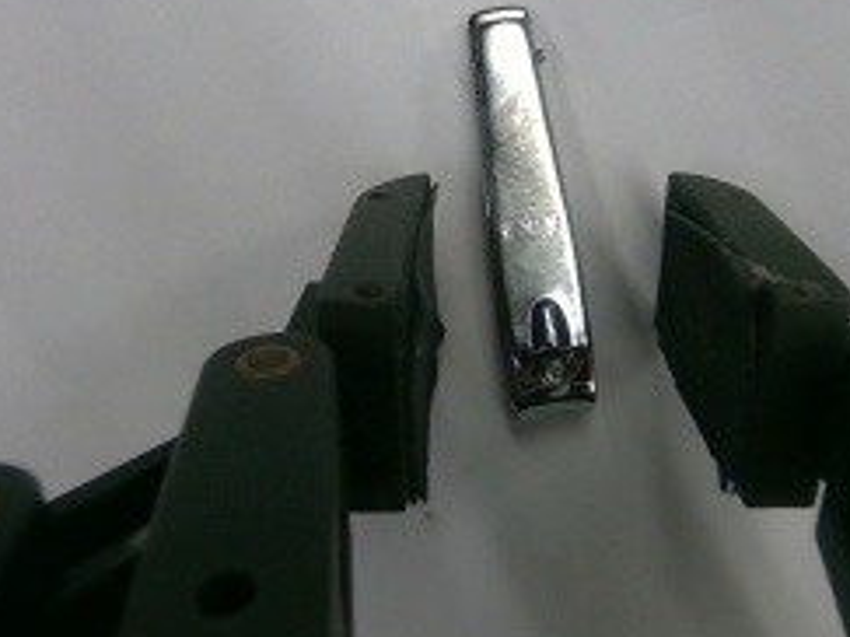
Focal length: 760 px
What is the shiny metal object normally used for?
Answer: Trimming nails
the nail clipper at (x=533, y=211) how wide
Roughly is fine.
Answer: The nail clipper at (x=533, y=211): about 1 cm.
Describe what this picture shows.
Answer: A shiny metal nail clipper lies on a plain pale surface between the two open black jaws of a gripper.
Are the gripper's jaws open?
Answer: Yes, they are open.
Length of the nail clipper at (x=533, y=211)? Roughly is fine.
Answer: close to 6 cm
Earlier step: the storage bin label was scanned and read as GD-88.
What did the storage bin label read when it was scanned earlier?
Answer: GD-88
